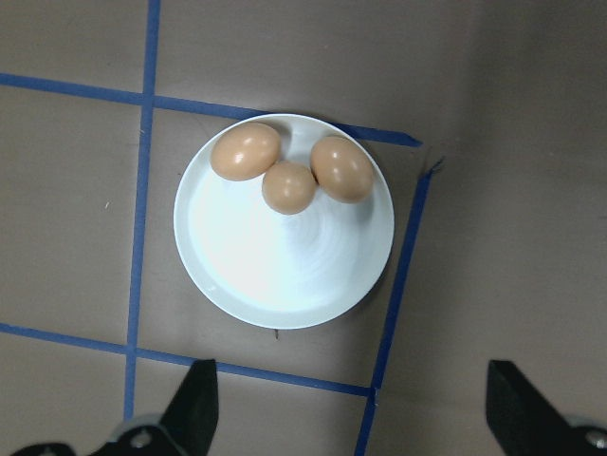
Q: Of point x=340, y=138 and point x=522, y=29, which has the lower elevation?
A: point x=522, y=29
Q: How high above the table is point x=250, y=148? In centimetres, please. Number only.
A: 3.5
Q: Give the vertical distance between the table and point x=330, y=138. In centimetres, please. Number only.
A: 2.5
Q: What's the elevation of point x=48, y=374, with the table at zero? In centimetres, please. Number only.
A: 0.0
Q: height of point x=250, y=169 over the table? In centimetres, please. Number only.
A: 3.5
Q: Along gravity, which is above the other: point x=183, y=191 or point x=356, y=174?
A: point x=356, y=174
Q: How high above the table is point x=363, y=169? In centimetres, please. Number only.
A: 3.4
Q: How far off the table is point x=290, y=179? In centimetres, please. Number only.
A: 4.4
